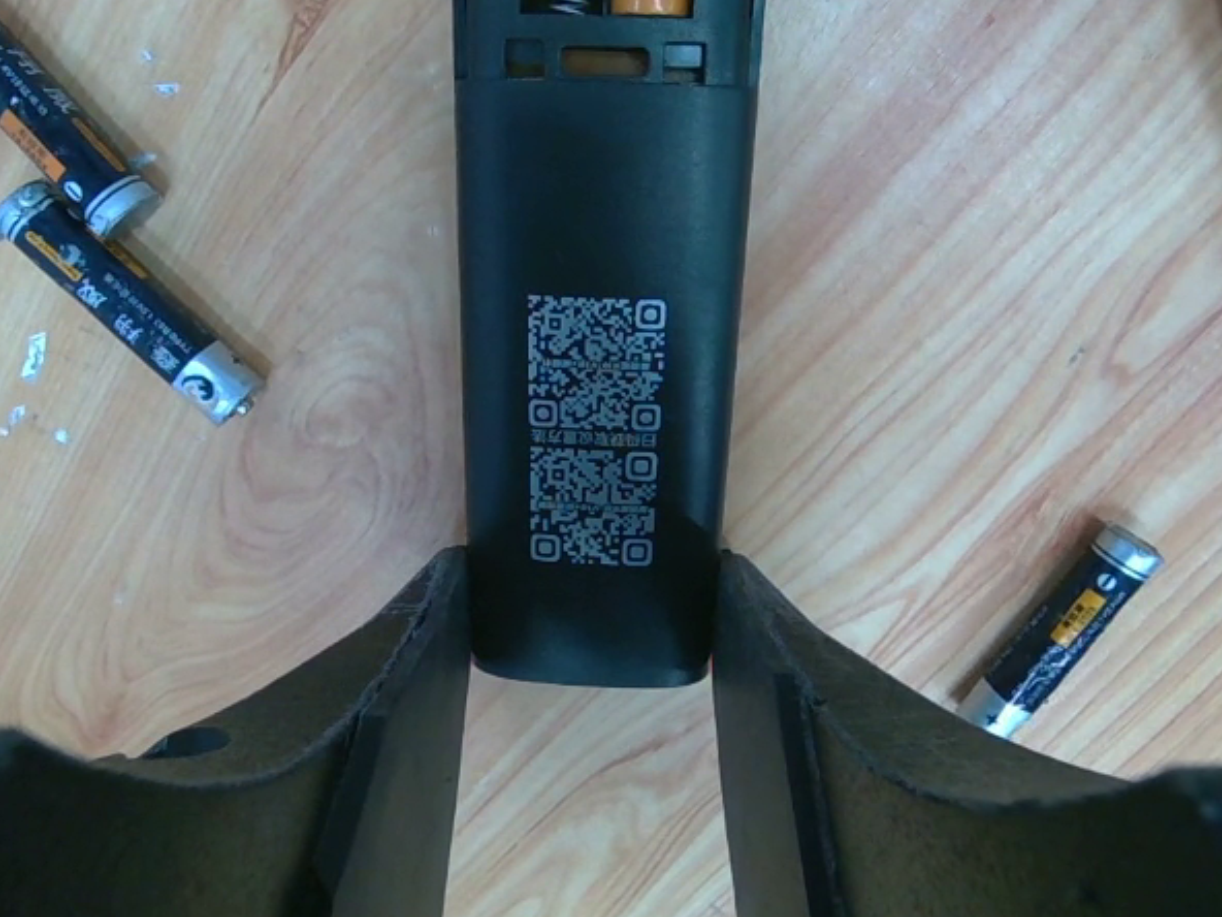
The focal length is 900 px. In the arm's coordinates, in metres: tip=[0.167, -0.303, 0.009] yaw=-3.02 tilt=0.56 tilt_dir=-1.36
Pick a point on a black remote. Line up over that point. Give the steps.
Black remote: at (599, 374)
Where the gripper would land: (593, 568)
Offset right in the picture ≈ 0.002 m
Offset up in the picture ≈ 0.037 m
Picture right, in the arm's axes = (cos(yaw), sin(yaw)) = (cos(-3.02), sin(-3.02)) = (-0.993, -0.121)
Picture up, in the arm's axes = (-sin(yaw), cos(yaw)) = (0.121, -0.993)
Move = offset right * picture right + offset up * picture up = 0.002 * (-0.993, -0.121) + 0.037 * (0.121, -0.993) = (0.002, -0.037) m
Goal = tip + move = (0.167, -0.303) + (0.002, -0.037) = (0.169, -0.340) m
Distance to move = sqrt(0.002^2 + (-0.037)^2) = 0.037 m
Lined up already (within 0.02 m)? 0.037 >= 0.02, so no
